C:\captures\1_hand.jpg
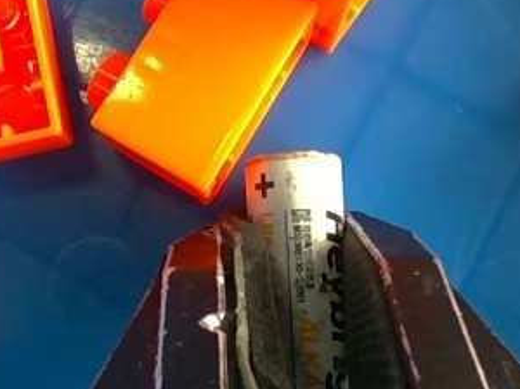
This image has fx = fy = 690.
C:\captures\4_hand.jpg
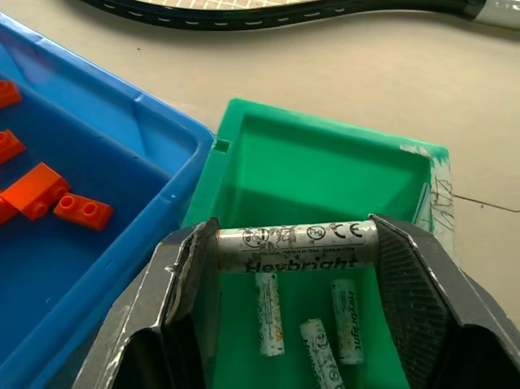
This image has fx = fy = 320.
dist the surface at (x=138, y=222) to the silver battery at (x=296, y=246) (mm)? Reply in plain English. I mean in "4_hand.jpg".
The distance is about 91 millimeters.
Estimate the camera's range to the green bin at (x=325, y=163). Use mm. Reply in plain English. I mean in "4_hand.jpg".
Approximately 176 millimeters.
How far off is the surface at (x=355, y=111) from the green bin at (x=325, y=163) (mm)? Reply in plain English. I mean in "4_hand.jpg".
108 millimeters
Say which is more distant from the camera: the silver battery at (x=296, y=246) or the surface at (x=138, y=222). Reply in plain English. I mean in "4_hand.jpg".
The surface at (x=138, y=222) is more distant.
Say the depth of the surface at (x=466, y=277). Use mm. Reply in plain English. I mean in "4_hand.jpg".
The depth is 63 millimeters.
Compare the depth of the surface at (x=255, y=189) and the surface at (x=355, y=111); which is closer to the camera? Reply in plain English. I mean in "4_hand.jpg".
Closer: the surface at (x=255, y=189)
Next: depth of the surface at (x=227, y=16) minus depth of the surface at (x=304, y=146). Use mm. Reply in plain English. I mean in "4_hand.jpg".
120 millimeters.
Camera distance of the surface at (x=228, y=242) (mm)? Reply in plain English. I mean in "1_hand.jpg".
Close to 91 millimeters.
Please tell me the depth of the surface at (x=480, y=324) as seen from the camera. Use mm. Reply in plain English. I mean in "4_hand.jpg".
Close to 57 millimeters.
